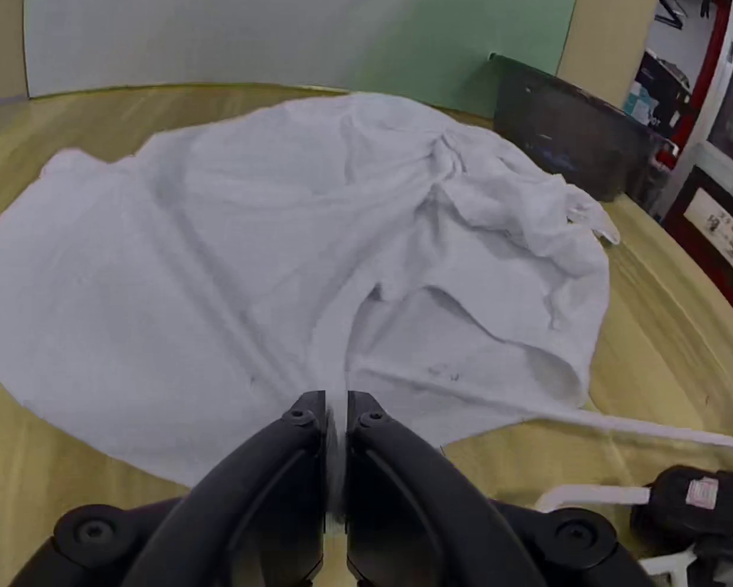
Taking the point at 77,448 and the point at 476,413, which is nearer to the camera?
the point at 77,448

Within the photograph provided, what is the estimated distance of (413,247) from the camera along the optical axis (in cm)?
24.2

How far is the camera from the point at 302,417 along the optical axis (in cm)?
9.2

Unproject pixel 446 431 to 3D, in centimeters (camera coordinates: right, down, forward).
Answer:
(4.1, 7.0, 16.0)

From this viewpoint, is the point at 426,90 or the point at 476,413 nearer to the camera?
the point at 476,413

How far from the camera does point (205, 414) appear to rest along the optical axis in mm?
127

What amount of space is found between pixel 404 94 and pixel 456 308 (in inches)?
21.35

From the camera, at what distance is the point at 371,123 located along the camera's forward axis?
396 mm

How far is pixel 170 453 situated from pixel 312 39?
2.008 feet

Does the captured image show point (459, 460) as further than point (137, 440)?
Yes

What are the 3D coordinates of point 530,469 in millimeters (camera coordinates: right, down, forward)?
(88, 96, 154)

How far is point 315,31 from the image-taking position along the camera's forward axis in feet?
1.48

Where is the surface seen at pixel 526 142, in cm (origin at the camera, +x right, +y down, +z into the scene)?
(26.8, -23.8, 47.5)

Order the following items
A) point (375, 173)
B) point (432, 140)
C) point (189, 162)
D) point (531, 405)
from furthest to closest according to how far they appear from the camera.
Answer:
point (432, 140)
point (375, 173)
point (189, 162)
point (531, 405)

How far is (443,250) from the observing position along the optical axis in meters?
0.24

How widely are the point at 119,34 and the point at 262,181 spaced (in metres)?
0.47

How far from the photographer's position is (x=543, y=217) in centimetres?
24.5

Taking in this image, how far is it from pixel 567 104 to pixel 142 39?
68.9 cm

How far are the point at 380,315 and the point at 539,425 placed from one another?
0.12m

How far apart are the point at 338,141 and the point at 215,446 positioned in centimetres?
32.4

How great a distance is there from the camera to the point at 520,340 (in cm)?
20.0

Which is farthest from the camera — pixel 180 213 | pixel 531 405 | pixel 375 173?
pixel 375 173

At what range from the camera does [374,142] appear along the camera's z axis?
0.36 meters
